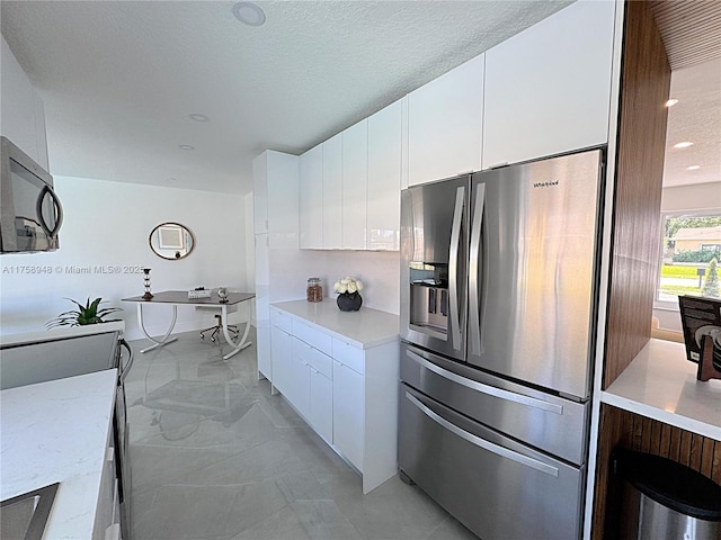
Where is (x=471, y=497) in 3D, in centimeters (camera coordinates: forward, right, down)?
(152, 55, 112)

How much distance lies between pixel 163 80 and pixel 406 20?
1.48 meters

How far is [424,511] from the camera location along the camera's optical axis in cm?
175

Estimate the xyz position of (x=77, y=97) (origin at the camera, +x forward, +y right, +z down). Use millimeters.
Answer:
(2098, -1925, -1175)

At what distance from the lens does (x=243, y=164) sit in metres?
3.78

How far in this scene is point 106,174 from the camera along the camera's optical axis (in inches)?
172

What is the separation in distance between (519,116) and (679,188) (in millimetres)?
5670

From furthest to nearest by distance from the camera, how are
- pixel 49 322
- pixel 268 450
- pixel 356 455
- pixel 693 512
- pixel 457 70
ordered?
pixel 49 322 → pixel 268 450 → pixel 356 455 → pixel 457 70 → pixel 693 512

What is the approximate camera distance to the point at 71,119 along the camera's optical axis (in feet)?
8.07

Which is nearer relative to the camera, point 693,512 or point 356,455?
point 693,512

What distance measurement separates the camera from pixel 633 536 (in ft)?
3.95

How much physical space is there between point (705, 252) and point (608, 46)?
553 centimetres

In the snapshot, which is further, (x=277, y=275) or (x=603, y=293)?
(x=277, y=275)

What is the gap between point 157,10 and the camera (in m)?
1.32

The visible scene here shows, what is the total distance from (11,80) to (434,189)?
81.1 inches

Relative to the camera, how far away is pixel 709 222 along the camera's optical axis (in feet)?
15.4

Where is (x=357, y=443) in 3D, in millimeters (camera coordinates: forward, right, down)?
(1901, -17, 1072)

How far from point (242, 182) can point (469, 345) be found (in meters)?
4.42

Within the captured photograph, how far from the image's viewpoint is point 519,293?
130 cm

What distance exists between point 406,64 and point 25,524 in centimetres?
222

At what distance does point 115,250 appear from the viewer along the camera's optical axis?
192 inches

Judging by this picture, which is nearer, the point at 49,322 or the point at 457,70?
the point at 457,70

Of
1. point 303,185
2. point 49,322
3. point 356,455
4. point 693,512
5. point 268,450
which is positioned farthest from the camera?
point 49,322
